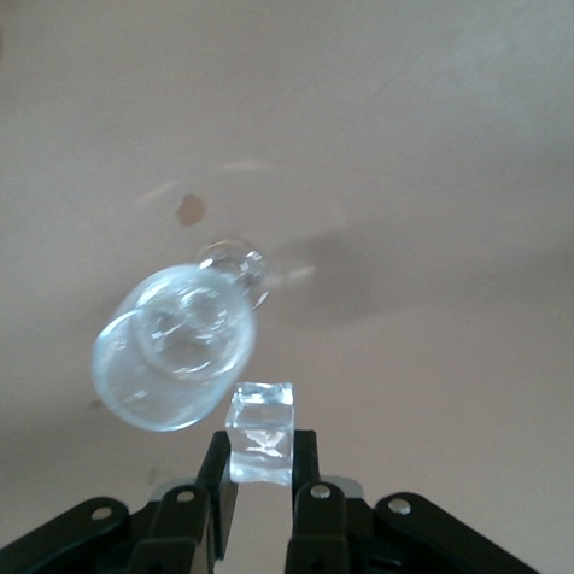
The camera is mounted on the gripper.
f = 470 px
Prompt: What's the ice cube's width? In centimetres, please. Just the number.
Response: 2.1

